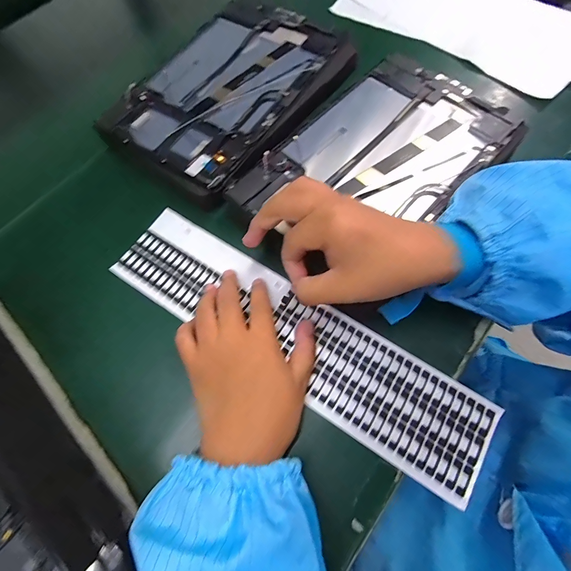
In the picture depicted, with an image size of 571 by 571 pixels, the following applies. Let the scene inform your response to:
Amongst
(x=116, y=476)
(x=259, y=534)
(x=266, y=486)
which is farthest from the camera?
(x=116, y=476)

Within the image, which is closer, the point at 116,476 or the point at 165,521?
the point at 165,521

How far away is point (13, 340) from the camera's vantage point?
9.84 inches

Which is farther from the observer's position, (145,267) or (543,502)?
(145,267)

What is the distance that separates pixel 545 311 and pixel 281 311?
0.595 ft

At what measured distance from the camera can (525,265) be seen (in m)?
0.192

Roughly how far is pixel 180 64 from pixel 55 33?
0.591 meters

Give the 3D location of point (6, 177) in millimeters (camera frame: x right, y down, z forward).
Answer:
(-648, -251, 760)

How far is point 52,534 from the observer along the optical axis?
5.86 inches

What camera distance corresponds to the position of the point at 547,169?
20.8 cm

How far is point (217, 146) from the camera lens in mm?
297

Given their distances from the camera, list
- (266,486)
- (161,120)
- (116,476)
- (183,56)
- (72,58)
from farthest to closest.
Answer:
1. (72,58)
2. (183,56)
3. (161,120)
4. (116,476)
5. (266,486)

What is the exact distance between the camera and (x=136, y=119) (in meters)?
0.313

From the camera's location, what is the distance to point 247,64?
0.343 meters

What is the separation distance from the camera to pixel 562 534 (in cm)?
17.3

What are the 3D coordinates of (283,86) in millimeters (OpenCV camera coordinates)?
(-2, -197, 324)

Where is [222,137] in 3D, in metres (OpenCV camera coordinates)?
(-0.058, -0.136, 0.301)

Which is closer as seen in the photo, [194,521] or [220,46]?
[194,521]

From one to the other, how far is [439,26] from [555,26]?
0.145 metres

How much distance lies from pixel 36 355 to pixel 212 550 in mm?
198

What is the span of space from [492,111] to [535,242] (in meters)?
0.185

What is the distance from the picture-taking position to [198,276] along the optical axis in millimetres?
278

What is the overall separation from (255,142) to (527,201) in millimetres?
215
